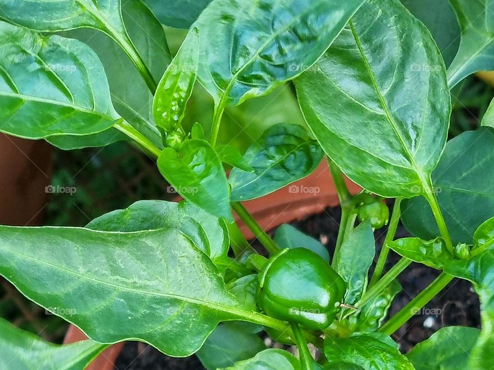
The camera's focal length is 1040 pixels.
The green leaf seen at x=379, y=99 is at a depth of 39.9 cm.
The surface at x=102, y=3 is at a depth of 40.8 cm.
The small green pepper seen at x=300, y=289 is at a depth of 38.7 cm.
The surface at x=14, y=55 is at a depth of 38.8 cm.
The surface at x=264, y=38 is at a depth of 36.3 cm.
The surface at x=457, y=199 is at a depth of 43.6 cm.
